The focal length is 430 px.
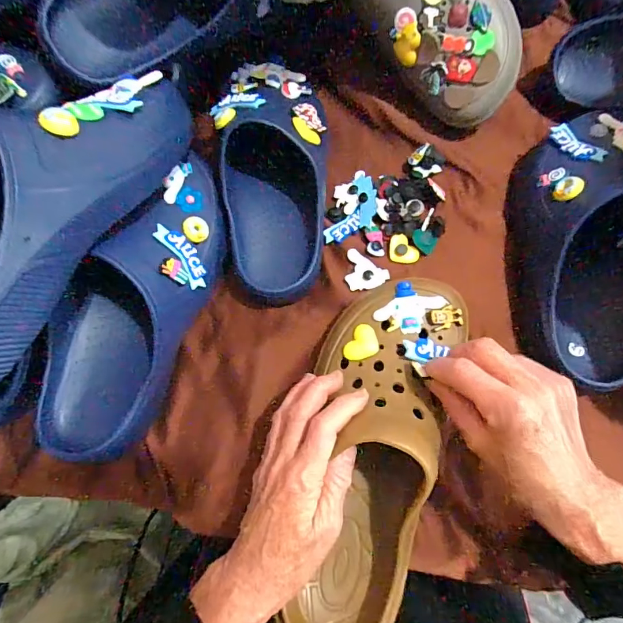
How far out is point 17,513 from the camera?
755mm

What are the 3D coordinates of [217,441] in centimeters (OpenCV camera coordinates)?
(-8.6, 11.8, 38.7)

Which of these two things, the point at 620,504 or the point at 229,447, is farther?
the point at 229,447

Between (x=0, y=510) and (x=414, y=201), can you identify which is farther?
(x=0, y=510)

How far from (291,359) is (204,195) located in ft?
0.586

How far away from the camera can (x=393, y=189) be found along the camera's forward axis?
1.469ft

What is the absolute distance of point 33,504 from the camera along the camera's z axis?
2.527ft

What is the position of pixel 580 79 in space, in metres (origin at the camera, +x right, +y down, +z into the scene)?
(0.281, -0.243, 0.446)

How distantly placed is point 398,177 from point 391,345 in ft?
0.666

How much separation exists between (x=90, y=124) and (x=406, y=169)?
1.001 feet

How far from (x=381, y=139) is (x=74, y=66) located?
12.20 inches

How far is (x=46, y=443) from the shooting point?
357 millimetres

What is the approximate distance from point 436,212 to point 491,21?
186mm

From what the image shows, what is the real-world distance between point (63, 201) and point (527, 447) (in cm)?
34.6

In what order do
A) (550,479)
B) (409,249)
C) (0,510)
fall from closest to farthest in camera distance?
(550,479), (409,249), (0,510)

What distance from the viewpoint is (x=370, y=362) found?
0.344 metres

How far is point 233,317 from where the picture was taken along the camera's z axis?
416mm

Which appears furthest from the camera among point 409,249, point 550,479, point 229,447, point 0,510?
point 0,510

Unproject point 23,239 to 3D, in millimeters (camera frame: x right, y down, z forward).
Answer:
(-189, -48, 280)

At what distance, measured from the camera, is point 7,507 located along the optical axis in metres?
0.746

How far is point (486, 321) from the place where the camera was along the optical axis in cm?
40.5

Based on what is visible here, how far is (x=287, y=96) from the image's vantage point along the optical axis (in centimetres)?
44.2
